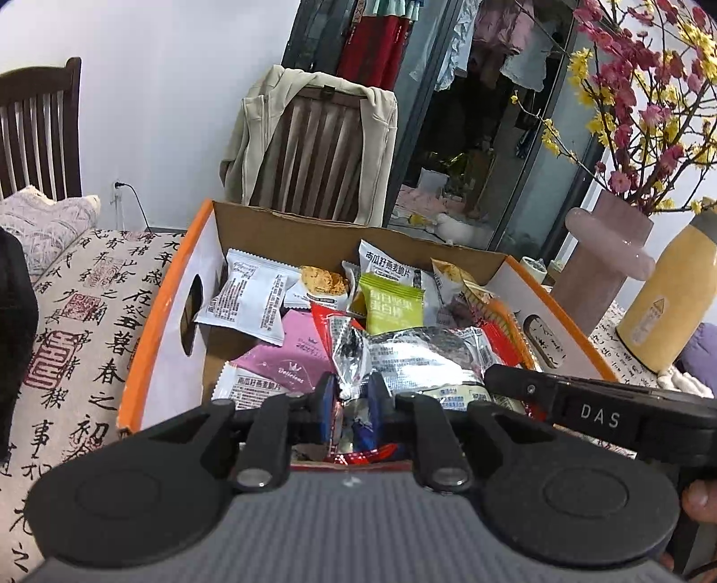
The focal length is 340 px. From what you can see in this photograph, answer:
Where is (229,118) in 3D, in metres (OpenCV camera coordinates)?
(-0.558, -0.808, 1.286)

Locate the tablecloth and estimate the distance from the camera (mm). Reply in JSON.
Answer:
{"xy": [81, 313], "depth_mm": 201}

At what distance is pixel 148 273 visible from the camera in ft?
0.863

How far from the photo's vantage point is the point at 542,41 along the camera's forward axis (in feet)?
5.551

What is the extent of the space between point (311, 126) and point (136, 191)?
0.878 m

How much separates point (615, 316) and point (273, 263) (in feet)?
2.176

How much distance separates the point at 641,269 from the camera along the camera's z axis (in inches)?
12.10

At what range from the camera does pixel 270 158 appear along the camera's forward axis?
973 mm

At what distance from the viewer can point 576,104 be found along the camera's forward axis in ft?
5.487

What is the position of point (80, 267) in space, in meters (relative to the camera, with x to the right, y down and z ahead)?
(-0.258, -0.029, 0.240)

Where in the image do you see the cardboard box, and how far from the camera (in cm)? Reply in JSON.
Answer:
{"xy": [287, 232], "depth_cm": 29.4}

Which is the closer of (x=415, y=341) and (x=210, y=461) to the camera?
(x=210, y=461)

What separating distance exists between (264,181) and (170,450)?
1062mm

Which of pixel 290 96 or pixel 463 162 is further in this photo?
pixel 463 162

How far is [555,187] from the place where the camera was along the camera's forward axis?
81.14 inches

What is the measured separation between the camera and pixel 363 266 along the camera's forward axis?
11.91 inches

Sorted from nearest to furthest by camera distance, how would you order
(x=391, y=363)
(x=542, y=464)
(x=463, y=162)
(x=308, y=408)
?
1. (x=542, y=464)
2. (x=308, y=408)
3. (x=391, y=363)
4. (x=463, y=162)

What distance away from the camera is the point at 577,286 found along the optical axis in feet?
1.210

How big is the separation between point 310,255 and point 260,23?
1.437 m

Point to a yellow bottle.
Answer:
(668, 304)
